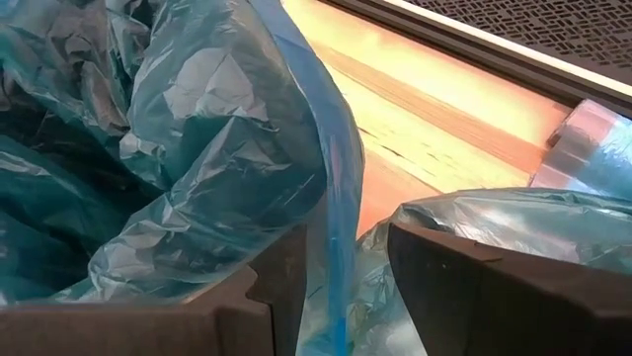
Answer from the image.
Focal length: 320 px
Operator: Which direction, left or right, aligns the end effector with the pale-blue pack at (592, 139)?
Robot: Right
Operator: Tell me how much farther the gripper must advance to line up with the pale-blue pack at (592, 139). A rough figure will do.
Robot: 18cm
